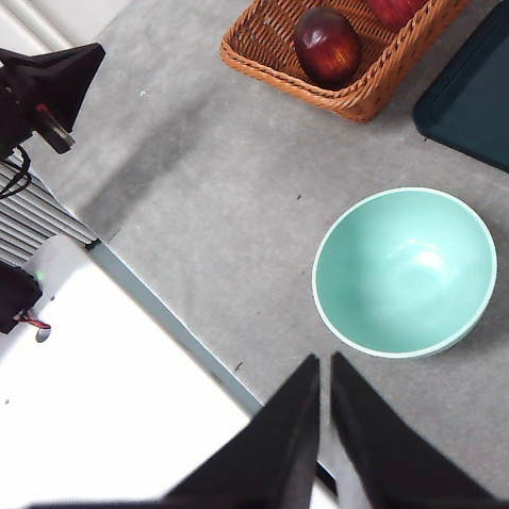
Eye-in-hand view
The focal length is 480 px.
[request] Tell me the width of the red fruit at [327, 42] in the real world. Answer in millimeters. Digits only.
[reply] 66
[request] How far apart are the red fruit at [327, 42] and the teal bowl at [405, 268] in real space, point to point in millimeters? Digits only.
[reply] 213
[request] Could you figure out which of the teal bowl and the red fruit at [327, 42] is farther away?
[reply] red fruit
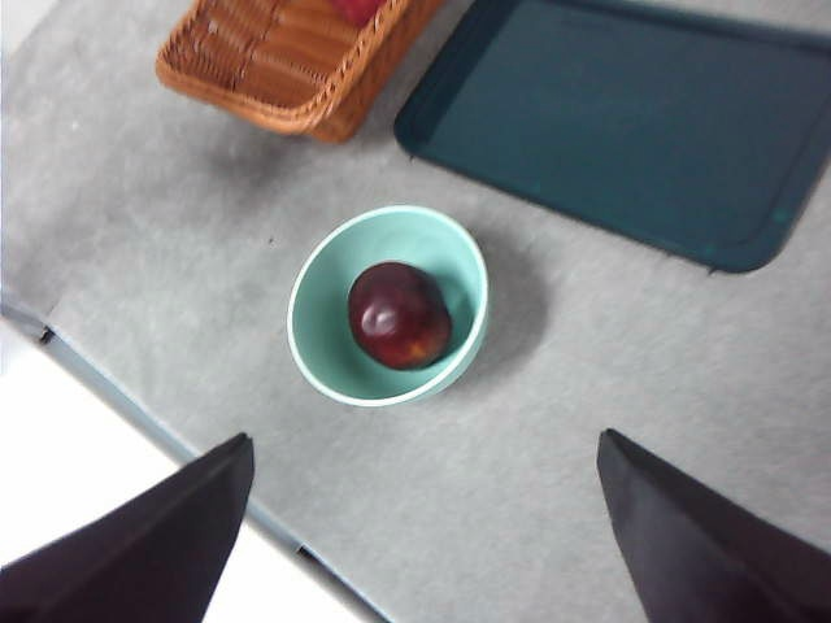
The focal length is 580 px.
[request] Tell me the width of the plum at [399, 318] in the real world. Answer in millimeters. Digits only.
[reply] 55
[request] How far apart are the teal bowl at [420, 236] and the plum at [399, 318] in real space, point to point in millimeters? Digits only.
[reply] 63
[request] Could you figure out which of the plum at [399, 318] and the basket is farther away?
[reply] basket
